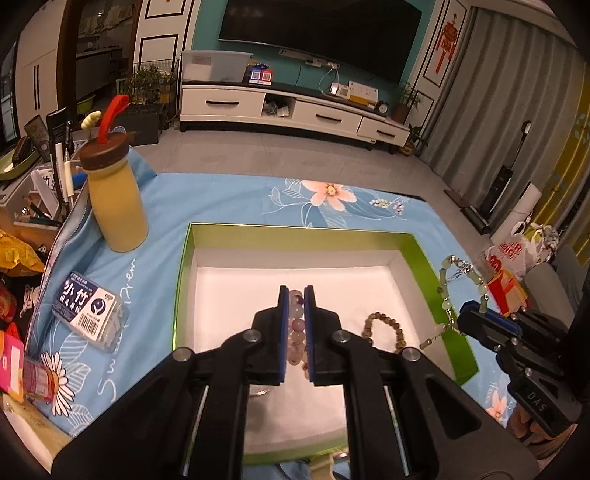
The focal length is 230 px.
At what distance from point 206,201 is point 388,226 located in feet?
1.07

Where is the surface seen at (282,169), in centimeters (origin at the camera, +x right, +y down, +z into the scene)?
(-7.7, -40.0, 136.2)

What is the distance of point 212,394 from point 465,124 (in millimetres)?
2743

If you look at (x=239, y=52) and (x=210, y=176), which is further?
(x=239, y=52)

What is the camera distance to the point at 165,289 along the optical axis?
0.22m

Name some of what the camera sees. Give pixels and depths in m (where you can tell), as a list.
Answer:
- blue flowered cloth [228,199]: 0.345 m
- brown bead bracelet [383,330]
- yellow bottle [116,199]: 0.191 m
- green-walled box [422,269]: 0.257 m

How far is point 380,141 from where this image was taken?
2.01 m

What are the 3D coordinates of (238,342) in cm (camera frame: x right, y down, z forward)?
(-2.1, 4.0, 7.5)

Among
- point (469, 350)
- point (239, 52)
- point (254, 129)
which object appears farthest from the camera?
point (254, 129)

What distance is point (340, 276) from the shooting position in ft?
0.96

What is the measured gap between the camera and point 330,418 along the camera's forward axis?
16.4 centimetres

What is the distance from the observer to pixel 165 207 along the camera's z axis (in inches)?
11.89

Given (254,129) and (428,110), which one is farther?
(428,110)

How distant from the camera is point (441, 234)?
444 mm

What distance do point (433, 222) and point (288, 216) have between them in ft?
1.18

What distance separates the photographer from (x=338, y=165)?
5.230ft

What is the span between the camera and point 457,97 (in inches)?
66.25

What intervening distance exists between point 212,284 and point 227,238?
0.06 m
